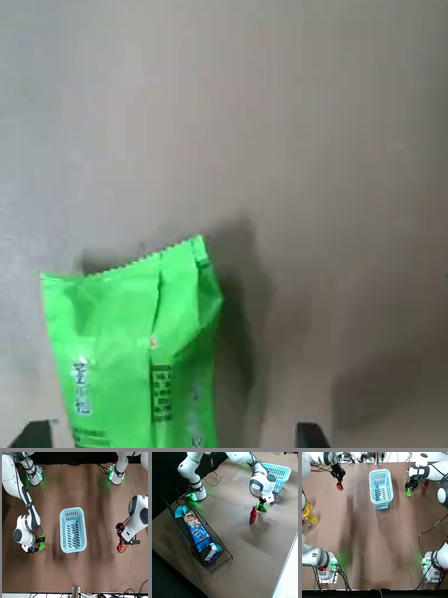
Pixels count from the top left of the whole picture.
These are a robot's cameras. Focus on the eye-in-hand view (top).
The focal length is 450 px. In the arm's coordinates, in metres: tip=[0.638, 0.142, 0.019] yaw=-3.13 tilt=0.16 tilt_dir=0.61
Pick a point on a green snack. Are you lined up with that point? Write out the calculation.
Green snack: pixel (136, 375)
Where the gripper would land: (177, 430)
Offset right in the image ≈ -0.006 m
Offset up in the image ≈ 0.032 m
Image right, in the arm's axes = (cos(yaw), sin(yaw)) = (cos(-3.13), sin(-3.13)) = (-1.000, -0.012)
Image up, in the arm's axes = (-sin(yaw), cos(yaw)) = (0.012, -1.000)
Move = offset right * image right + offset up * image up = -0.006 * (-1.000, -0.012) + 0.032 * (0.012, -1.000) = (0.006, -0.032) m
Target = tip + move = (0.638, 0.142) + (0.006, -0.032) = (0.644, 0.110) m
Length of the move = sqrt(0.006^2 + (-0.032)^2) = 0.033 m
Lined up (within 0.02 m)? 0.033 >= 0.02, so no
